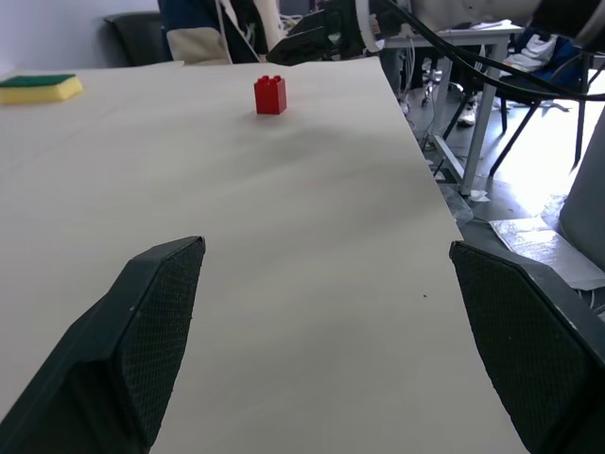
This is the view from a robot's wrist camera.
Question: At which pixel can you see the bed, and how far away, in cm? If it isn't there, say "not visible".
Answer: not visible

